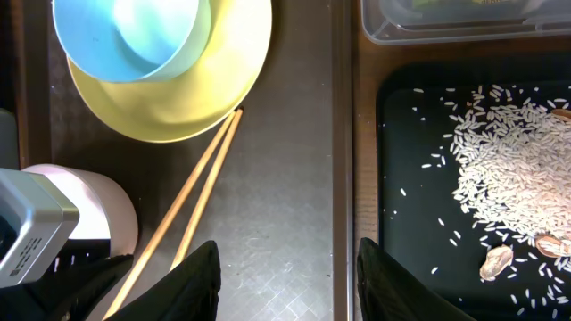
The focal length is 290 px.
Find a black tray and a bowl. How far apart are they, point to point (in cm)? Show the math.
Black tray: pixel (413, 236), depth ≈ 21.9 cm
Bowl: pixel (134, 40), depth ≈ 25.7 cm
Gap across the image ≈ 28.5 cm
Depth gap = 25.7 - 21.9 = 3.8 cm
Distance = √(gap across the image² + depth gap²) = √(28.5² + 3.8²) = 28.8 cm
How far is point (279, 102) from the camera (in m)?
0.236
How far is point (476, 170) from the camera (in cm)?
20.8
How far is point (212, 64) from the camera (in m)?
0.243
